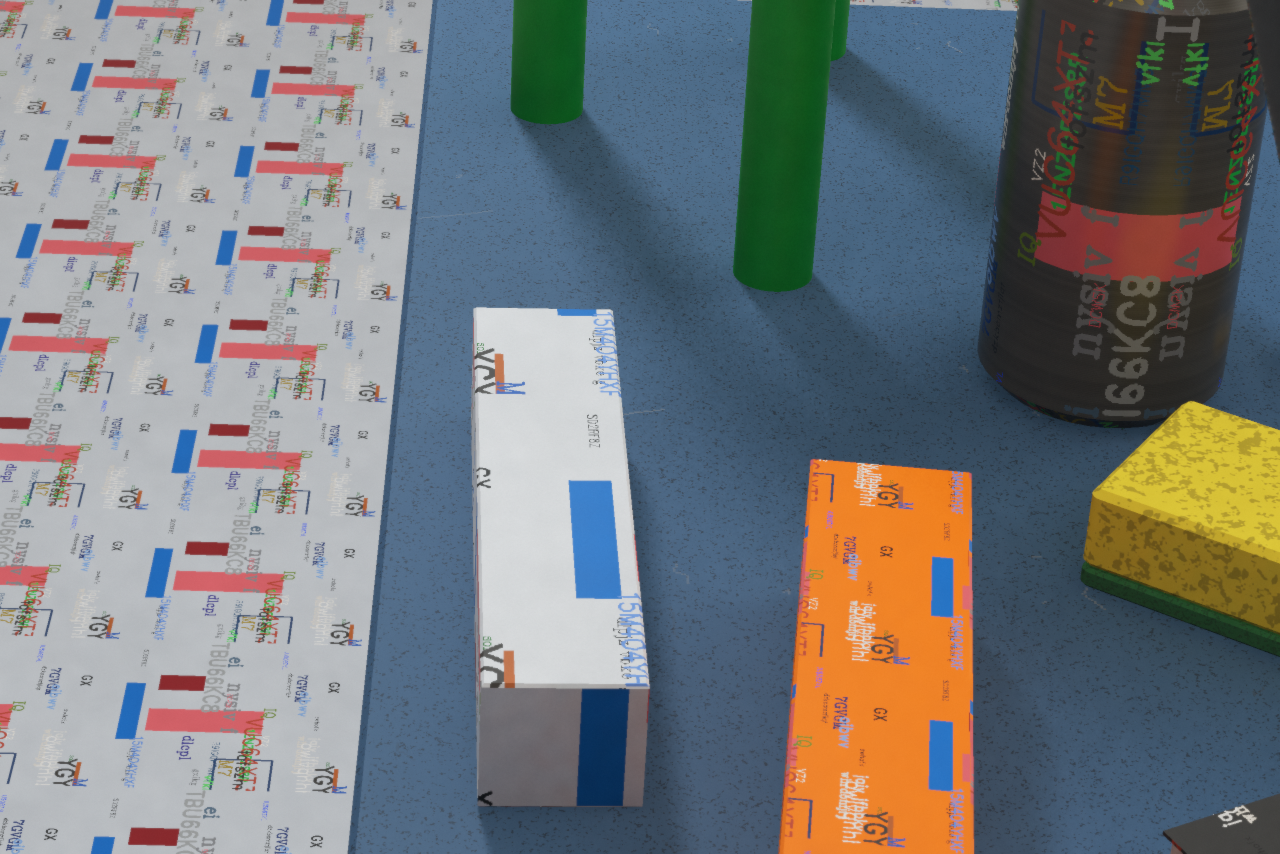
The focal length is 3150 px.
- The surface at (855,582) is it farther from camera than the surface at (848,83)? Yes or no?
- No
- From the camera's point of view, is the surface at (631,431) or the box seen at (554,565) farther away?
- Probably the surface at (631,431).
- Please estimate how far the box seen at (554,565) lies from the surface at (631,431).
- Best guess: 0.134 m.
